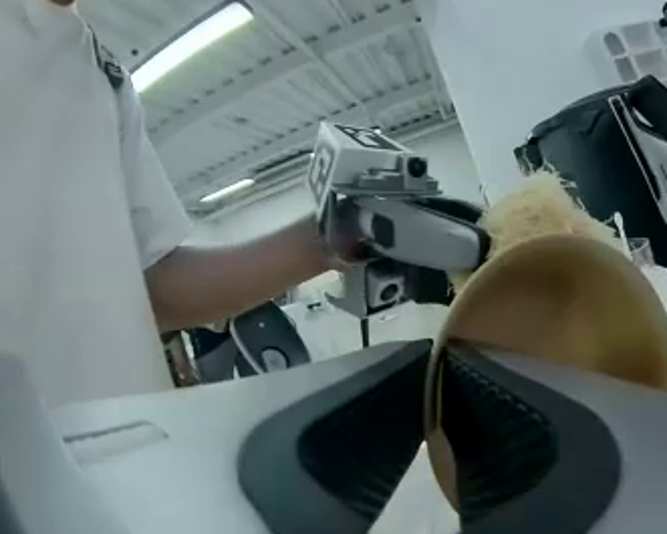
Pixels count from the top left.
- Determine whether the spot at column 291, row 11 is located at a distance greater than 1000 millimeters from the camera.
A. No
B. Yes
- B. Yes
- Of the spot at column 408, row 277 and the spot at column 635, row 75, which sits deeper in the scene?
A. the spot at column 408, row 277
B. the spot at column 635, row 75
- B. the spot at column 635, row 75
- Depth of the spot at column 355, row 208 from the viewer?
A. 221 millimeters
B. 324 millimeters
- A. 221 millimeters
